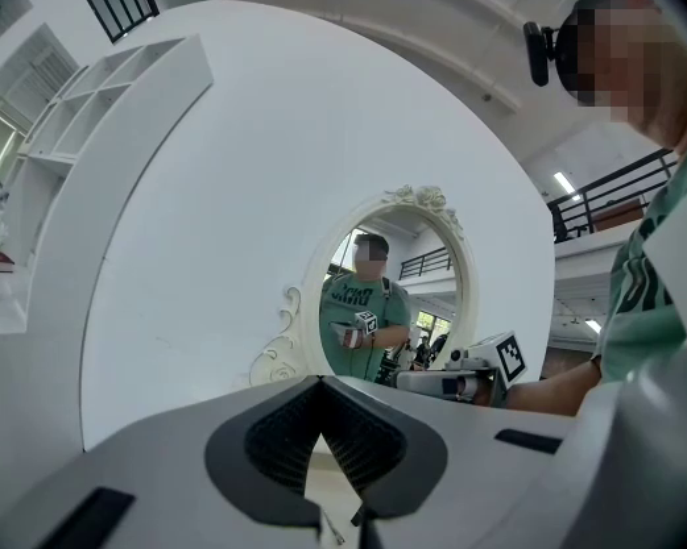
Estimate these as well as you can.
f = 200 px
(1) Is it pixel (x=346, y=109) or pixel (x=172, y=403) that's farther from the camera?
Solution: Farther: pixel (x=346, y=109)
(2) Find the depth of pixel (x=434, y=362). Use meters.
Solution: Pixel (x=434, y=362) sits about 0.549 meters away.
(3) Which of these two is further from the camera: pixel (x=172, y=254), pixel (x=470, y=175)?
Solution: Pixel (x=470, y=175), I'd say.
